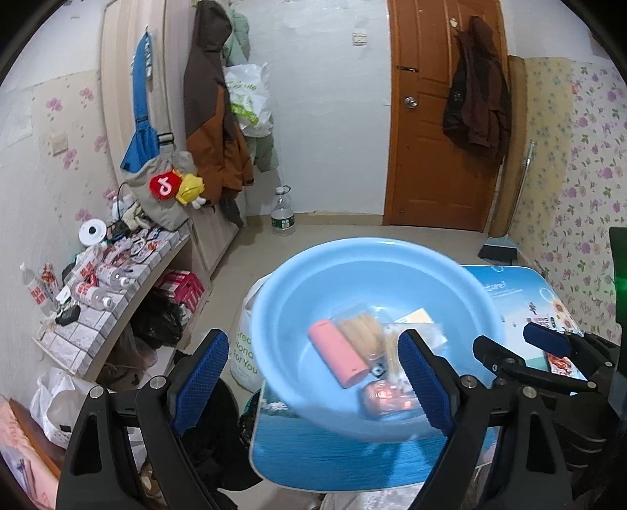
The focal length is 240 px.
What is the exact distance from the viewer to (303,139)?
1.386 m

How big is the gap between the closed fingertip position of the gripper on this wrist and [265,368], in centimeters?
7.0

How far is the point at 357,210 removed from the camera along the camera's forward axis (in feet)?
5.493

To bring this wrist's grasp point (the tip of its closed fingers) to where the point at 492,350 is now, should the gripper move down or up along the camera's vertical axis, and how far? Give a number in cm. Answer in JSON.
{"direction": "down", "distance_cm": 2.3}

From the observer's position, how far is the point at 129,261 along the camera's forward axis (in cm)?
67.9

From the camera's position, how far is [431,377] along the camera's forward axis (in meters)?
0.074

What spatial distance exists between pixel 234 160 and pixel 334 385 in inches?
37.75

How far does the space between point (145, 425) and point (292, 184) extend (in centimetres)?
165.4

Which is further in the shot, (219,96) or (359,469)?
(219,96)

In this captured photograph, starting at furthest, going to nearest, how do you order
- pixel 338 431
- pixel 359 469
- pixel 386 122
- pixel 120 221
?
pixel 386 122, pixel 120 221, pixel 359 469, pixel 338 431

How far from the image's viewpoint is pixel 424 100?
44.56 inches

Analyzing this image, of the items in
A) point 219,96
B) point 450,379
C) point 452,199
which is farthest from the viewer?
point 452,199

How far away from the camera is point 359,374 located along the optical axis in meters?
0.232

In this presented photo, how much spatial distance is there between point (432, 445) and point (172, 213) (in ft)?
3.240

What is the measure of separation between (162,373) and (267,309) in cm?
83.1

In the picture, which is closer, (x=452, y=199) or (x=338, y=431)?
(x=338, y=431)

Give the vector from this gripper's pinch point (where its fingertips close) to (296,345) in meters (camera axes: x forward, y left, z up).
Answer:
(0.143, 0.019, -0.060)

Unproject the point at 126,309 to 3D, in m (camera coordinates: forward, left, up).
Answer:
(0.573, 0.576, -0.136)

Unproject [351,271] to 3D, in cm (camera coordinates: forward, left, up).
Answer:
(32.3, -5.2, -0.8)

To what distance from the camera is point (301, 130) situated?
4.427 ft

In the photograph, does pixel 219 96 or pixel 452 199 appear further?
pixel 452 199

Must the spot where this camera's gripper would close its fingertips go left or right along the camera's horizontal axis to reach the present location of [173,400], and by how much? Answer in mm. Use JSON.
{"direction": "left", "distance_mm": 46}

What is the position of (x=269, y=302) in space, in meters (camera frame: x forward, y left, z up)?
(0.238, 0.044, -0.037)

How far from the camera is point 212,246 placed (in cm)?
119.6

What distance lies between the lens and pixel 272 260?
4.644ft

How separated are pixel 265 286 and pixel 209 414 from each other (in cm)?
64.6

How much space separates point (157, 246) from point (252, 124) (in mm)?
641
